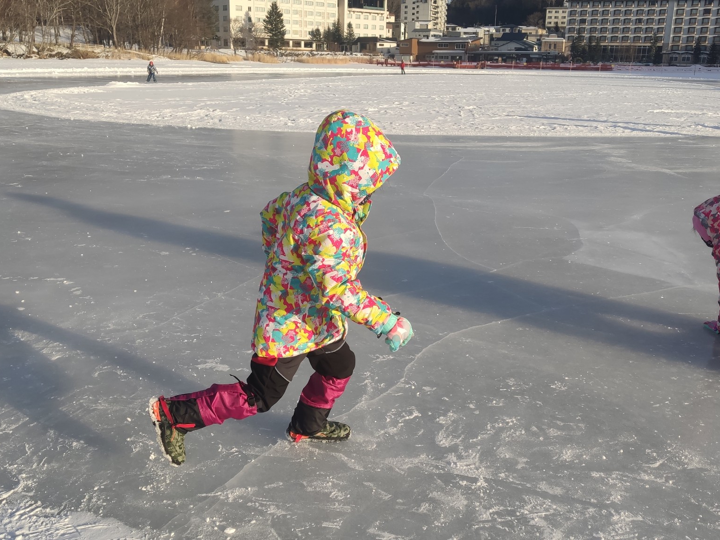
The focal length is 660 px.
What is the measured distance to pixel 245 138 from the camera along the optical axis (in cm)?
900

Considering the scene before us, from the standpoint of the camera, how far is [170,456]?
201 centimetres

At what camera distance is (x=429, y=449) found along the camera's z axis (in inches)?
86.2

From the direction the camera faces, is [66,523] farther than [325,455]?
No

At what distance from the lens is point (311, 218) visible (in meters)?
1.74

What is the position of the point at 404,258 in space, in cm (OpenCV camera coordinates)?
(28, -7, 414)

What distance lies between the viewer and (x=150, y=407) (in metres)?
2.00

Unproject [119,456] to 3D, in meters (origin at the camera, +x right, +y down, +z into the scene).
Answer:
(-0.77, 0.60, 2.11)

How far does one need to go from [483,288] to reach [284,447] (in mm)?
1779

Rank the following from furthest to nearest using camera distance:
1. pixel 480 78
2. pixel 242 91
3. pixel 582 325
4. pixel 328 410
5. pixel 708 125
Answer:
pixel 480 78, pixel 242 91, pixel 708 125, pixel 582 325, pixel 328 410

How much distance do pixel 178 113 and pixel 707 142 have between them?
29.0 ft

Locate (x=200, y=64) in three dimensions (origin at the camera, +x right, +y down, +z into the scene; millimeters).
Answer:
(-9922, -12775, 41071)

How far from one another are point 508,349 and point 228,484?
4.80ft

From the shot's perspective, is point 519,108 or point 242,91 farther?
point 242,91

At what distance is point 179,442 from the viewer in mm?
2023

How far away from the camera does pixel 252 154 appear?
7.68 meters

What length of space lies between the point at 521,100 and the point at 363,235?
16.6m

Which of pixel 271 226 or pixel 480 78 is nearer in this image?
pixel 271 226

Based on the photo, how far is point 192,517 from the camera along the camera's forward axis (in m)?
1.83

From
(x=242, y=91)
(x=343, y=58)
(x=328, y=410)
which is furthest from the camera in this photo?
(x=343, y=58)

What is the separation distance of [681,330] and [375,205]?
274 cm

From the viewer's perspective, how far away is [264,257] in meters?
4.07

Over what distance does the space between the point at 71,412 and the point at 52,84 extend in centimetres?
2066
